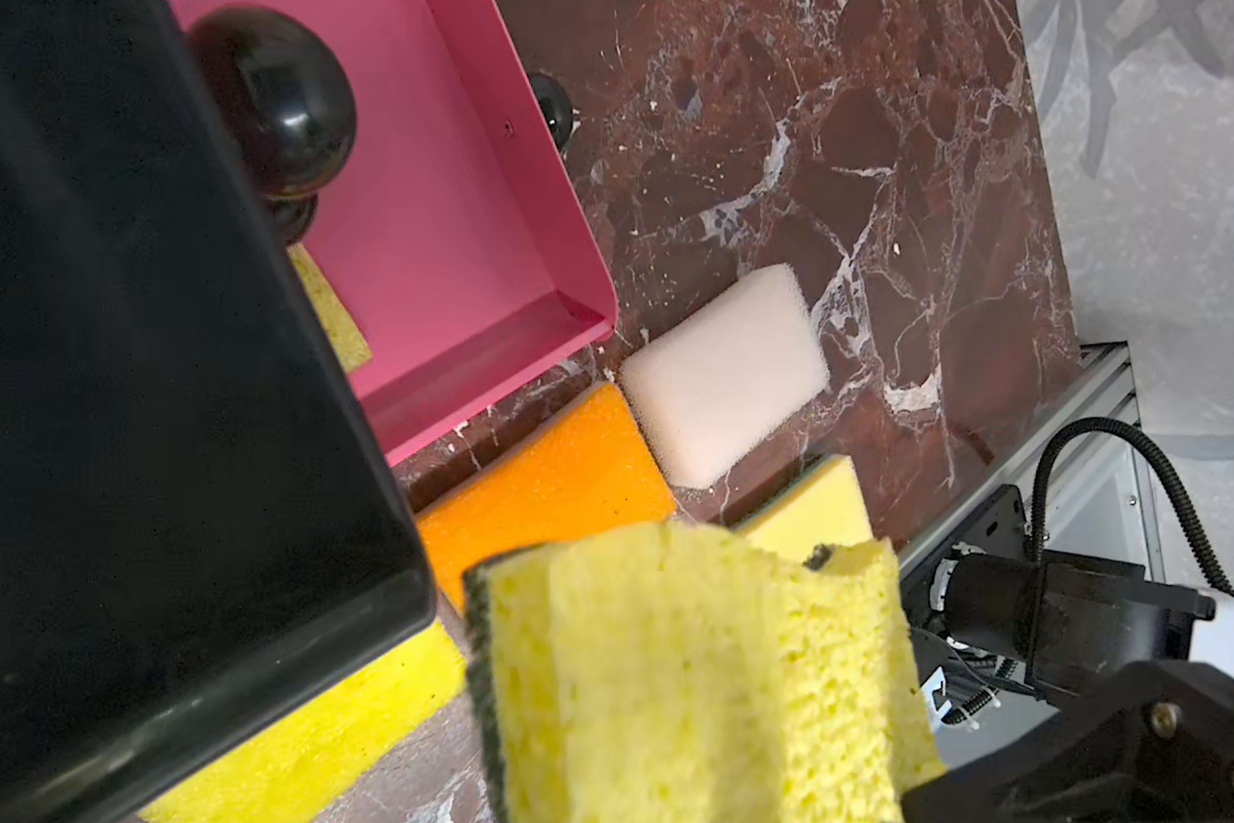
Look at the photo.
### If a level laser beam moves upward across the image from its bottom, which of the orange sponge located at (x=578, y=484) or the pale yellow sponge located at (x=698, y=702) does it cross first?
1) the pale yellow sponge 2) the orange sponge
1

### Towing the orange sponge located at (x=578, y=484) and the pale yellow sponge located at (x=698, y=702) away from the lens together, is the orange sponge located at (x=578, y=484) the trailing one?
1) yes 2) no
2

